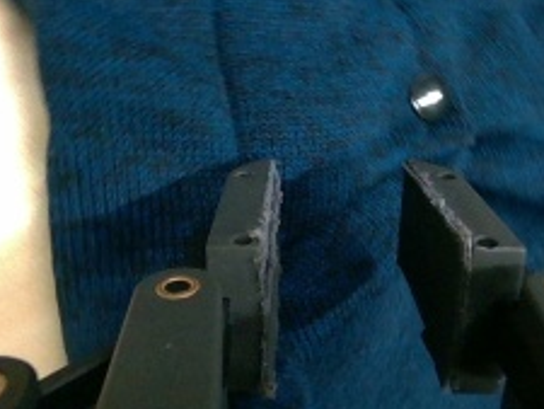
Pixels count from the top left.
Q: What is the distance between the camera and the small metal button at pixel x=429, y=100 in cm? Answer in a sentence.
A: The camera is separated from the small metal button at pixel x=429, y=100 by 14.6 cm.
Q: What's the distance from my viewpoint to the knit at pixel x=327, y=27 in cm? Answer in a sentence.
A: By my estimate, the knit at pixel x=327, y=27 is 12.7 cm from the camera.
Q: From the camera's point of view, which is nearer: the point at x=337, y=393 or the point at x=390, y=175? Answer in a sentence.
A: In the depth comparison of the point at x=337, y=393 and the point at x=390, y=175, the closer one is the point at x=337, y=393.
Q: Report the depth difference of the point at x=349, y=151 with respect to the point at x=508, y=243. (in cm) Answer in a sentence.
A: The front-to-back separation from the point at x=508, y=243 back to the point at x=349, y=151 is 4.6 cm.
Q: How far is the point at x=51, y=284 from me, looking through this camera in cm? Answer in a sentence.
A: Seen from the camera, the point at x=51, y=284 lies at a depth of 9.4 cm.
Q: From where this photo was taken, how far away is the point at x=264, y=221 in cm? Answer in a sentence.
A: The estimated depth of the point at x=264, y=221 from the camera is 8.1 cm.
